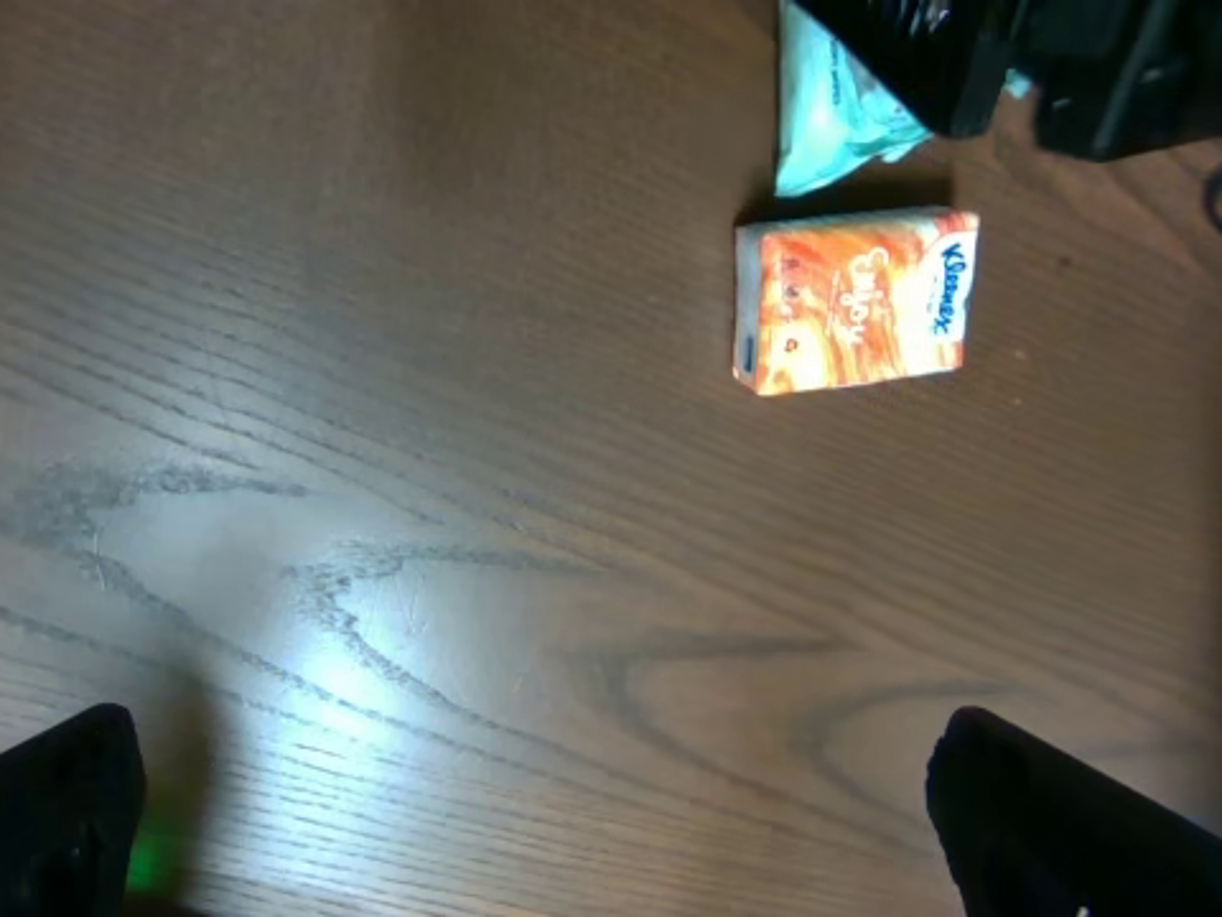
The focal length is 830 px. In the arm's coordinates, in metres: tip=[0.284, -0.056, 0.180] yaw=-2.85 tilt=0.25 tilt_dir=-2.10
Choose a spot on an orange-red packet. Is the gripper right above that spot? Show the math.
Orange-red packet: at (851, 281)
Going straight down, the gripper lands at: (423, 402)
Error right in the picture ≈ 0.132 m
Error up in the picture ≈ 0.042 m
Picture right, in the arm's axes = (cos(yaw), sin(yaw)) = (cos(-2.85), sin(-2.85)) = (-0.958, -0.287)
Picture up, in the arm's axes = (-sin(yaw), cos(yaw)) = (0.287, -0.958)
Move = error right × picture right + error up × picture up = 0.132 × (-0.958, -0.287) + 0.042 × (0.287, -0.958) = (-0.114, -0.078) m
New position = tip + move = (0.284, -0.056) + (-0.114, -0.078) = (0.170, -0.134) m
Length of the move = √((-0.114)² + (-0.078)²) = 0.138 m
Lined up (within 0.02 m)? 0.138 ≥ 0.02, so no
